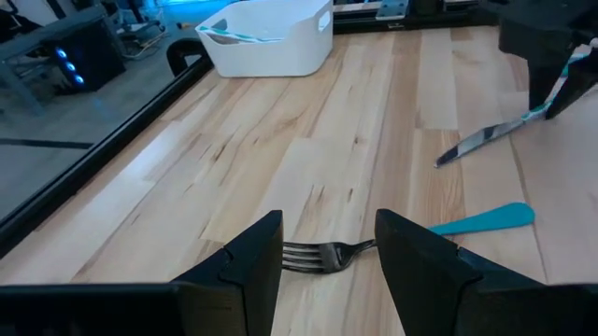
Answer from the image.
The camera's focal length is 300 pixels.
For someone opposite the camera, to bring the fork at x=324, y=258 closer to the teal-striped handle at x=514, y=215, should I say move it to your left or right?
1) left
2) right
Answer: 1)
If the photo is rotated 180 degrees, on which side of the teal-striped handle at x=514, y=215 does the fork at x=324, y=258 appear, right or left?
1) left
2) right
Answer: 2)
